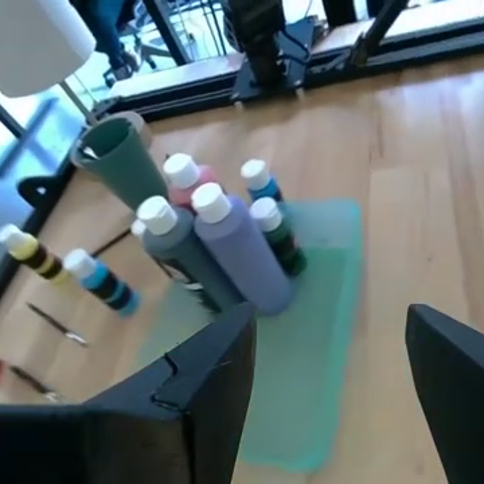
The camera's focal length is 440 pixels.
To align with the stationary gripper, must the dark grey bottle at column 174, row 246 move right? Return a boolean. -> True
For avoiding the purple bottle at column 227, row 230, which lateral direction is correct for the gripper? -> right
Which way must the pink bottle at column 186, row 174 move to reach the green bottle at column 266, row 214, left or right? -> right
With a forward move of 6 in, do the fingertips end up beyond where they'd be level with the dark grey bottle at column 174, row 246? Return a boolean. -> False
